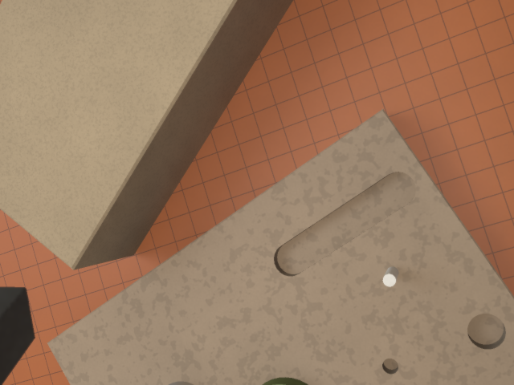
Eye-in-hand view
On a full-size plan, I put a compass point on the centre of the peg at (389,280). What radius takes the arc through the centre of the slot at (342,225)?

~2.3 cm

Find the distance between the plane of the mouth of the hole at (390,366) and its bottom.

~0.5 cm

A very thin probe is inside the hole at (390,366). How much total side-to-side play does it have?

~0.5 cm

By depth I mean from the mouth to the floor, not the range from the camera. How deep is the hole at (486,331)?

~0.6 cm

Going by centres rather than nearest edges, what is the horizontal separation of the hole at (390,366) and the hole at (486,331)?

~3.4 cm

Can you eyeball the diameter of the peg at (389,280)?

~0.4 cm

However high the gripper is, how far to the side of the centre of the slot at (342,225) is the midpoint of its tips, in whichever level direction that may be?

~1.4 cm

